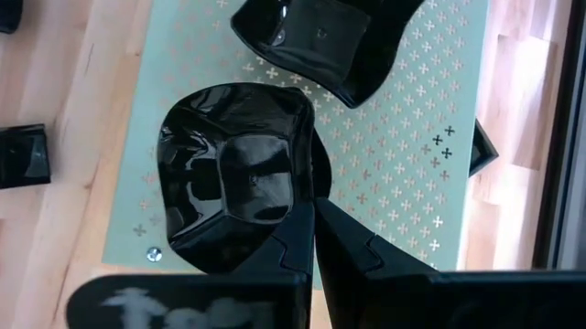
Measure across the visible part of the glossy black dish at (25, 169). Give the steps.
Physical span ≈ 6.2 cm
Edges: (19, 126), (26, 186)
Apparent span = √((26 − 19)² + (186 − 126)²) = 60 px
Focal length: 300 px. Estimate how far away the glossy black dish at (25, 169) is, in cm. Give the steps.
Distance from the camera = focal length × physical span ÷ apparent span = 300 × 6.2 ÷ 60 = 31.0 cm
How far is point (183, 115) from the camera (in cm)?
14.4
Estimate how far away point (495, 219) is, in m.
0.372
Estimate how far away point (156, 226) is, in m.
0.180
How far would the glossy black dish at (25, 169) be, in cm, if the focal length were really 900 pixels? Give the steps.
Distance from the camera = focal length × physical span ÷ apparent span = 900 × 6.2 ÷ 60 = 93.0 cm
